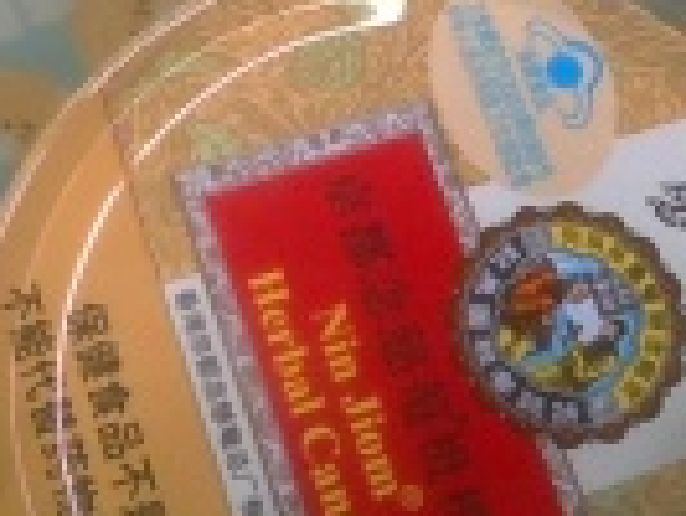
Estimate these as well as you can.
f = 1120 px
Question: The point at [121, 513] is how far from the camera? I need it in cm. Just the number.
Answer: 7.0

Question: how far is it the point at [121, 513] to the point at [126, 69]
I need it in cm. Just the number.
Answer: 2.9

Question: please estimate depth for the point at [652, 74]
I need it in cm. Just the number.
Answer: 7.7

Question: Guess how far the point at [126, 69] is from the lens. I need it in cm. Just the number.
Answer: 7.5

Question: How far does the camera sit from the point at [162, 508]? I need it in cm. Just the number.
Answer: 7.1

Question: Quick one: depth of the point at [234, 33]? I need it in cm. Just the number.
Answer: 7.6

